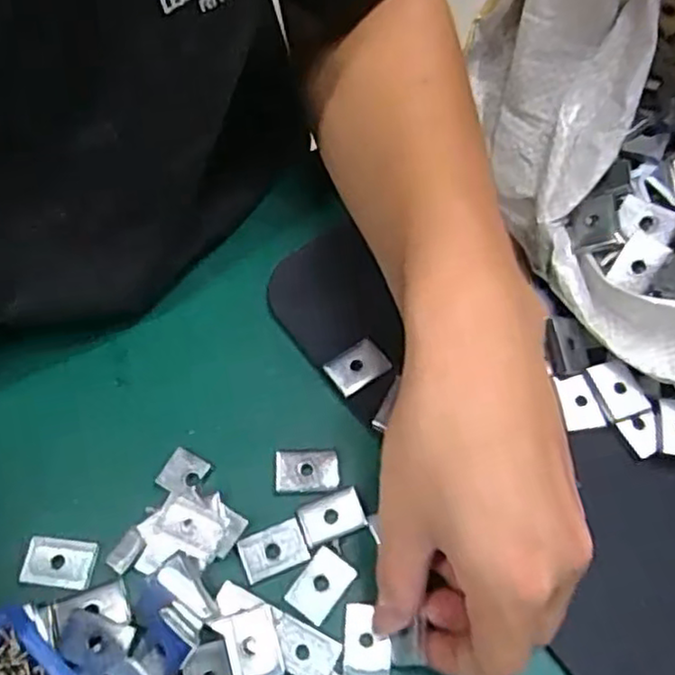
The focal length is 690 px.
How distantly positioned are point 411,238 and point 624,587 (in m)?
0.18

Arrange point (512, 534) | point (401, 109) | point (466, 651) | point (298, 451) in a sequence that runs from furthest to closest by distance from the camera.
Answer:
point (298, 451) → point (401, 109) → point (466, 651) → point (512, 534)

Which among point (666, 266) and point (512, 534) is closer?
point (512, 534)

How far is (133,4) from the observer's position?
226 millimetres

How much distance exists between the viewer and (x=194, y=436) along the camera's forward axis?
32.4 centimetres

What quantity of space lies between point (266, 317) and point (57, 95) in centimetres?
14.9

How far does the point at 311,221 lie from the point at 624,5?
17.6 cm

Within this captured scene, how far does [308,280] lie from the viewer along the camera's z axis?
359mm

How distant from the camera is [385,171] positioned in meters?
0.28

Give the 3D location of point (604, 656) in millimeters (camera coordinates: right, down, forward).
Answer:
(111, 133, 284)

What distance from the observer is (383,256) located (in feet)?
0.94

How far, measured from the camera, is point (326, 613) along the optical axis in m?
0.28

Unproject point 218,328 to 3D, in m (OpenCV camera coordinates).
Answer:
(-0.060, -0.005, 0.352)

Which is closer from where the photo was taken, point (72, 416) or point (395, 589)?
point (395, 589)

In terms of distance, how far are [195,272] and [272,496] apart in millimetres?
129

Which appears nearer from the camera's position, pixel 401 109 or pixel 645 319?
pixel 401 109

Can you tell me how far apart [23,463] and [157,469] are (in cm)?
6.5

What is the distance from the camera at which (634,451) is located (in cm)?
31.7

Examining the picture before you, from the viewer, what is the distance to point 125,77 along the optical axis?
0.25 metres

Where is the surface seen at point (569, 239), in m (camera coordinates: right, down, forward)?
(0.113, -0.047, 0.335)

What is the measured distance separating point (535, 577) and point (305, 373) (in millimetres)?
154

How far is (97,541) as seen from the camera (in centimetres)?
30.0

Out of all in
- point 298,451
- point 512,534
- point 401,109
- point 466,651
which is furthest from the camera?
point 298,451
